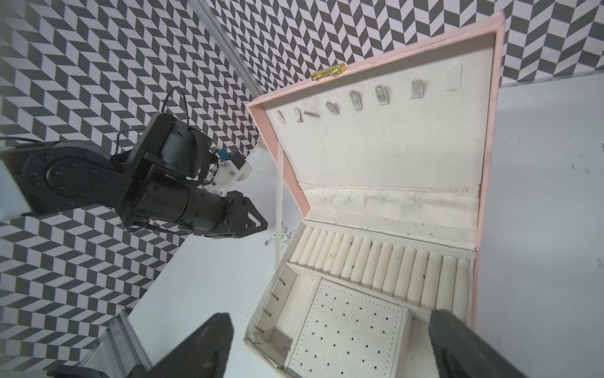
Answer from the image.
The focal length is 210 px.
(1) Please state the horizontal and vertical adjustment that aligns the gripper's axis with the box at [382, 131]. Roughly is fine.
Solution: right 0.06 m / up 0.05 m
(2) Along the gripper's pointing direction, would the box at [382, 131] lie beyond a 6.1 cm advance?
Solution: yes
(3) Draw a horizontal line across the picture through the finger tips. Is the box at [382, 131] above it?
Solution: yes
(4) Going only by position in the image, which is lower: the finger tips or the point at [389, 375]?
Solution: the point at [389, 375]
